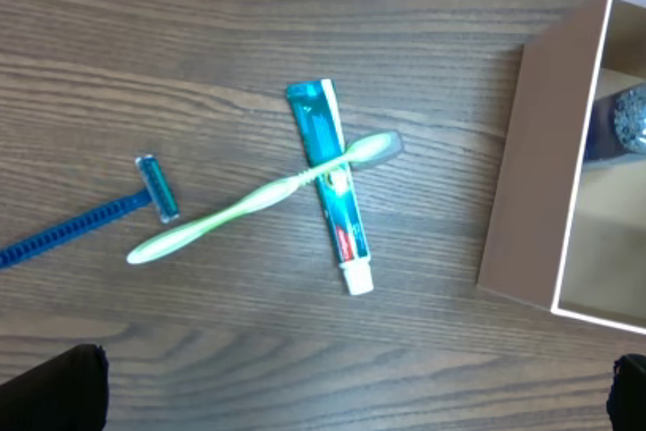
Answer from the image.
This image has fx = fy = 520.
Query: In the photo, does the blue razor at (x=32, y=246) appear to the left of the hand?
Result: Yep
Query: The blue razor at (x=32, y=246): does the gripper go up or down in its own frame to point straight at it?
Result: down
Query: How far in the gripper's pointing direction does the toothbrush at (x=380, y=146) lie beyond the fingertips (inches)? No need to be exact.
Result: 10
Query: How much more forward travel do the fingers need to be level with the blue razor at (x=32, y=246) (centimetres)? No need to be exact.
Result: 20
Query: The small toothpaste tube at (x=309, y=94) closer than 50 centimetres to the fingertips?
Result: Yep
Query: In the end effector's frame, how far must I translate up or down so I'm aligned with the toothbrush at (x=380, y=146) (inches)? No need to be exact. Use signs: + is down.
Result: 2
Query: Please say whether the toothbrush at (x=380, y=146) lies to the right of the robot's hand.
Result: Yep
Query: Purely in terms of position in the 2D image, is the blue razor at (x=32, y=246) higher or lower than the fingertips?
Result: Higher
